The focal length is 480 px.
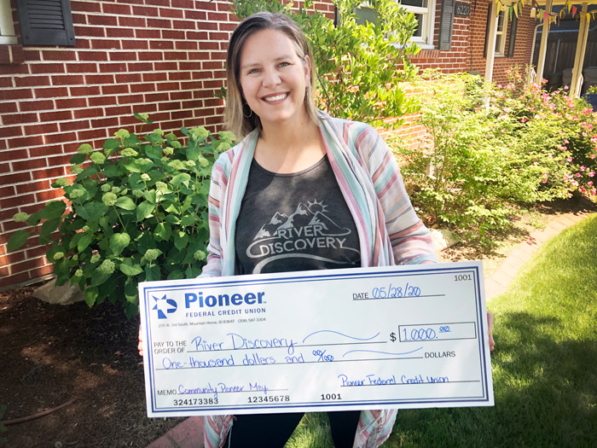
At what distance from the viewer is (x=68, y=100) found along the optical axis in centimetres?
380

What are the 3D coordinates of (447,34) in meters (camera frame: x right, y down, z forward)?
(2.59, -3.30, 8.28)

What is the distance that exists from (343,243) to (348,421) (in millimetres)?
700

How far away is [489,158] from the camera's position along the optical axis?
5121 millimetres

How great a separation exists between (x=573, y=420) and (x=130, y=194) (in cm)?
287

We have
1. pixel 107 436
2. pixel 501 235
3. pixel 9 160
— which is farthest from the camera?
pixel 501 235

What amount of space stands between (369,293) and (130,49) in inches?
141

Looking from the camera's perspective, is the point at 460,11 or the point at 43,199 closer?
the point at 43,199

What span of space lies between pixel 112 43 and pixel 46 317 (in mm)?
2277

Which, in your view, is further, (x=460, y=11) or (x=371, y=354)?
(x=460, y=11)

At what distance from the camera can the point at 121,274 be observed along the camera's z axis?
9.68ft

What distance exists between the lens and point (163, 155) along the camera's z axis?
3.44 metres

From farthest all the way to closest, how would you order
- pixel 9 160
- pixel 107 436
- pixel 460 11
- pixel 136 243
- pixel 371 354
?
pixel 460 11 > pixel 9 160 > pixel 136 243 > pixel 107 436 > pixel 371 354

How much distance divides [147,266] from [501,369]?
89.0 inches

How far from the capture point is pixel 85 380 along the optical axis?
284 cm

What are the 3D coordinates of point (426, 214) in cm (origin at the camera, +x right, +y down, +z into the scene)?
(150, -11, 559)

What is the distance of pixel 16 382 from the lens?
2.79m

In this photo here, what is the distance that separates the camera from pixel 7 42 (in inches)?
136

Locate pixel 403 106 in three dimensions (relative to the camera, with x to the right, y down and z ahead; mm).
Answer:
(978, -1093, 4414)

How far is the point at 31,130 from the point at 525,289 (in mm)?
4236

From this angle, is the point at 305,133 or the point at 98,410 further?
the point at 98,410

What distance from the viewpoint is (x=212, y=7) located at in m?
4.64

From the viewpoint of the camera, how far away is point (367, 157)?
1.61 metres
